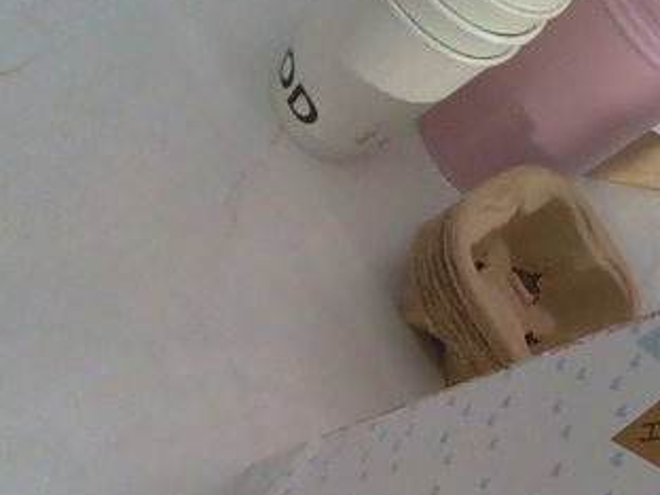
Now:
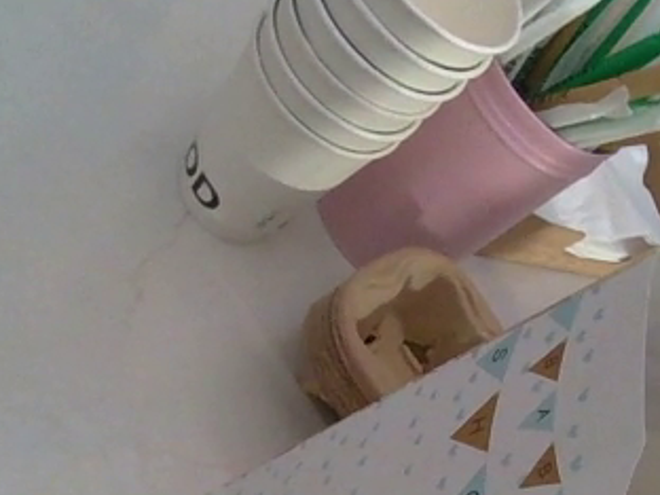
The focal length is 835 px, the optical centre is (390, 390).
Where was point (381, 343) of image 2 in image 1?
[491, 271]
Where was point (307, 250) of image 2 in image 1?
[406, 169]
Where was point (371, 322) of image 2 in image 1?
[481, 248]
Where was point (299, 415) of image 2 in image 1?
[401, 348]
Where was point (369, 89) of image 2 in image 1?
out of view
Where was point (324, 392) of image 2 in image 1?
[432, 324]
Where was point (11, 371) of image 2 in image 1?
[106, 300]
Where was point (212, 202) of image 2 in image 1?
[310, 116]
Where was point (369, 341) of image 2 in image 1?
[479, 269]
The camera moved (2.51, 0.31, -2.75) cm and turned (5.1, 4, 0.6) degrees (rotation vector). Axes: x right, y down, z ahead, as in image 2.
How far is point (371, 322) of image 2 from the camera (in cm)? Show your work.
Match in image 1: (481, 248)
Lens distortion: small
With the camera's turn undone = (481, 248) rotated by (-5.1, -4, -0.6) degrees = (421, 323)
Parallax in x = 421 − 371 = 50 px
Pixels from centre = 421 − 390 = 31 px
Depth = (focal length × move right − pixels from centre × move ahead) ÷ parallax = (835 × 2.51 − 31 × (-2.75)) ÷ 50 = (2095.85 − (-85.25)) ÷ 50 = 2181.1 ÷ 50 = 43.6 cm
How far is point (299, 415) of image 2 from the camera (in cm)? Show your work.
Match in image 1: (401, 348)
Lens distortion: small
With the camera's turn undone = (401, 348) rotated by (-5.1, -4, -0.6) degrees = (343, 423)
Parallax in x = 343 − 299 = 44 px
Pixels from centre = 343 − 390 = -47 px
Depth = (focal length × move right − pixels from centre × move ahead) ÷ parallax = (835 × 2.51 − (-47) × (-2.75)) ÷ 44 = (2095.85 − 129.25) ÷ 44 = 1966.6 ÷ 44 = 44.7 cm
